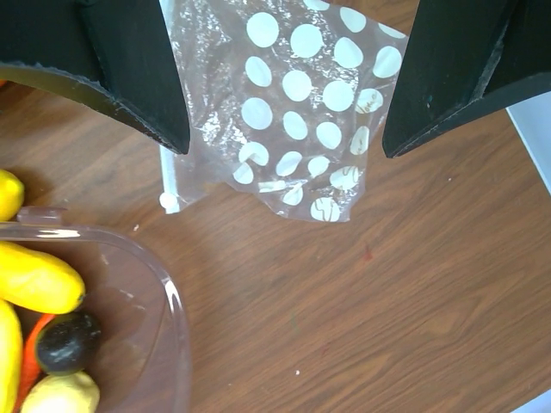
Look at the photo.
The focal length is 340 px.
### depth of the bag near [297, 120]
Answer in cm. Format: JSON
{"result_cm": 32.1}

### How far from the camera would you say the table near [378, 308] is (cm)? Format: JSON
{"result_cm": 42.3}

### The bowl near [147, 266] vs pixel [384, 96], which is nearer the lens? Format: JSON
{"result": "pixel [384, 96]"}

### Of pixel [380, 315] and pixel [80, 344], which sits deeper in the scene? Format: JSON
{"result": "pixel [380, 315]"}

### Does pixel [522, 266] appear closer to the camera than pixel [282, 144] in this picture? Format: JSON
{"result": false}

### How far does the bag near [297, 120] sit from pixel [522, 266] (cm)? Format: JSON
{"result_cm": 35.2}

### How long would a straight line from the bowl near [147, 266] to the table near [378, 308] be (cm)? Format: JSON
{"result_cm": 29.3}

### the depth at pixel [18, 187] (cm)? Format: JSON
{"result_cm": 36.1}

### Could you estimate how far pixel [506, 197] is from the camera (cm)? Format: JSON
{"result_cm": 41.3}

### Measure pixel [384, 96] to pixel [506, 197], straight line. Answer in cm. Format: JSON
{"result_cm": 22.7}

